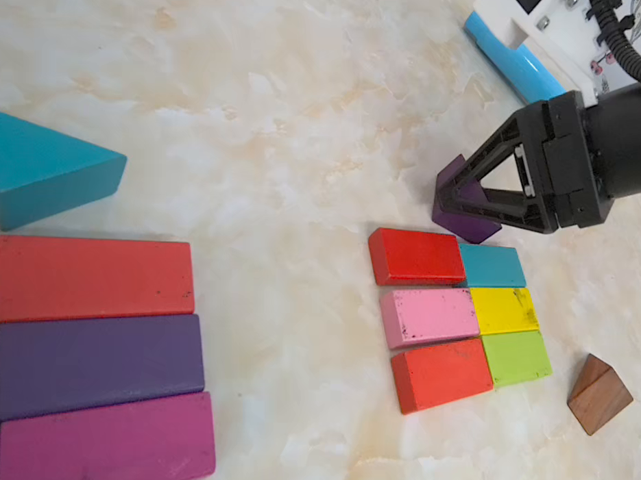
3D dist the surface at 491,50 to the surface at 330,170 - 24.8 cm
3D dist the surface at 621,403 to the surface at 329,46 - 32.0 cm
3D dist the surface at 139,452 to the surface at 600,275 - 38.4 cm
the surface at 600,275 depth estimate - 38.6 cm
